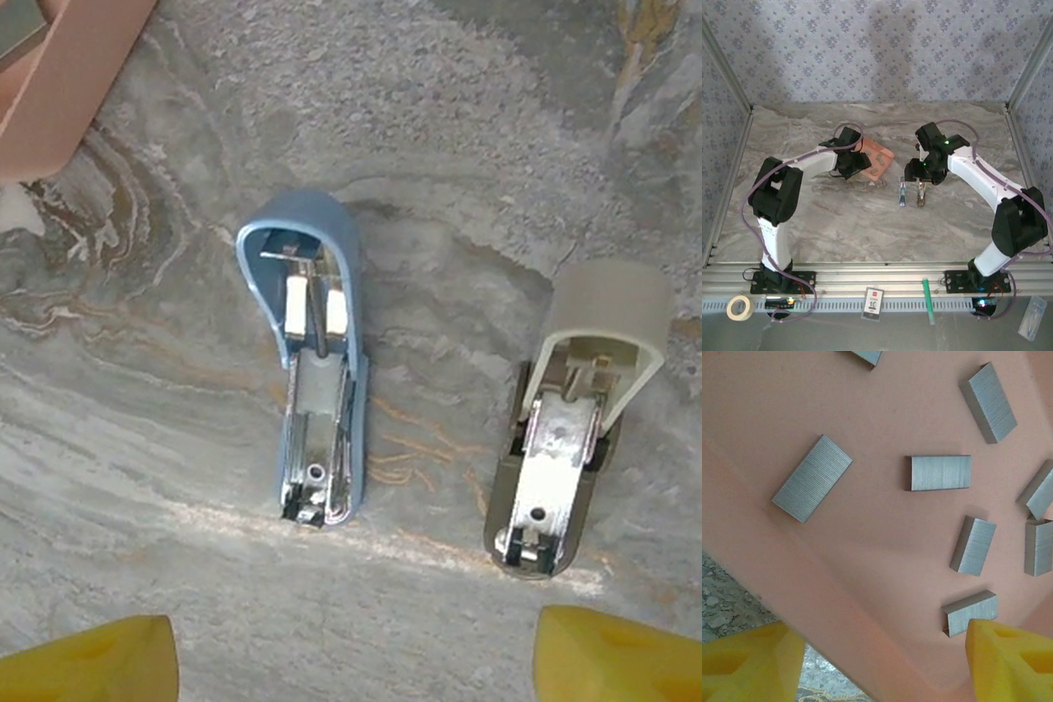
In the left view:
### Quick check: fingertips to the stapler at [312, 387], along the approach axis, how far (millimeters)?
109 millimeters.

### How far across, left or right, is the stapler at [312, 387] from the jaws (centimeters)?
Left 1.1 centimeters.

